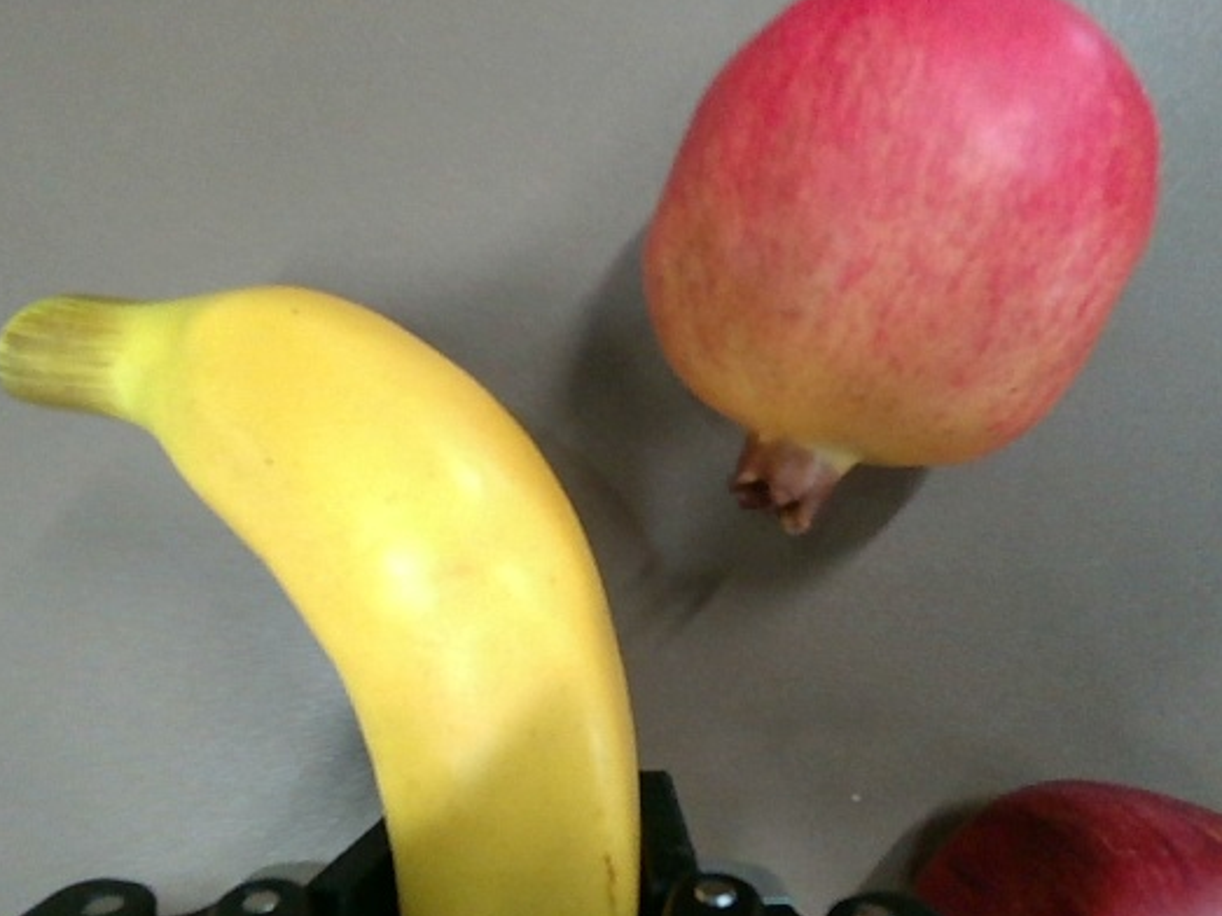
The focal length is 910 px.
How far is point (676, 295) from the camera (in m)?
0.137
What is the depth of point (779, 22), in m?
0.129
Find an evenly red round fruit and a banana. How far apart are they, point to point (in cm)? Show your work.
Evenly red round fruit: at (903, 220), depth ≈ 11.4 cm
Banana: at (410, 517), depth ≈ 11.2 cm
Difference across the image ≈ 7.2 cm
Depth difference = 11.4 − 11.2 = 0.2 cm
Distance = √(difference across the image² + depth difference²) = √(7.2² + 0.2²) = 7.2 cm
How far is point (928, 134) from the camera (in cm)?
11.3
